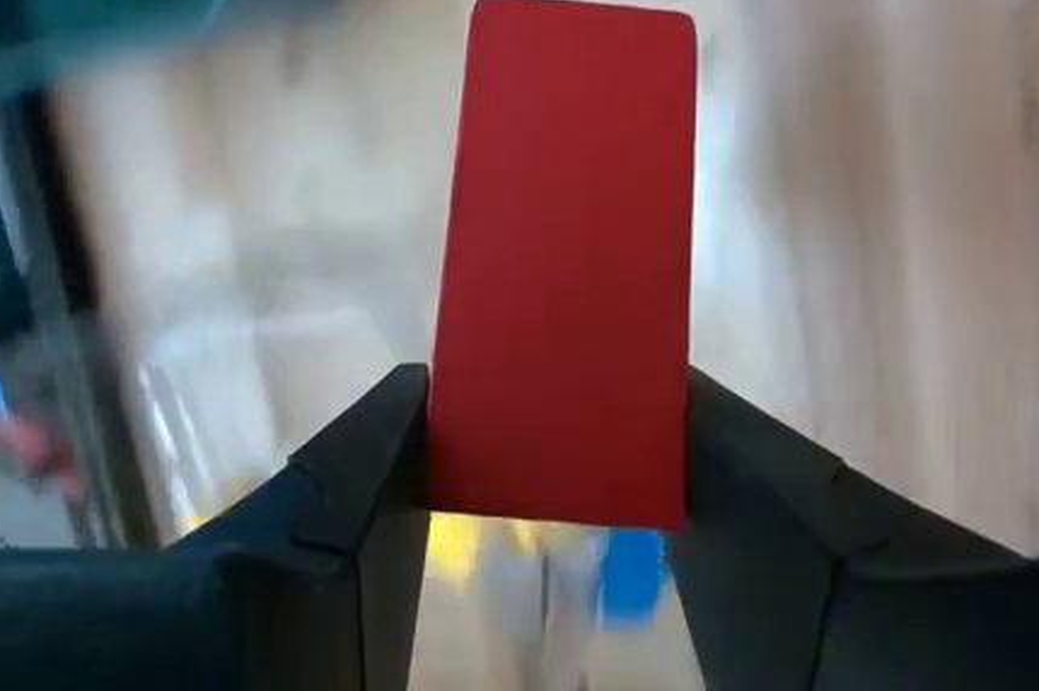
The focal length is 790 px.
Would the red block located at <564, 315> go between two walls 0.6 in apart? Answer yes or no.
no
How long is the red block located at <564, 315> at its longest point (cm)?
Roughly 5.9 cm at its longest.
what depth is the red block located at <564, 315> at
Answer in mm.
I'd say 88 mm.
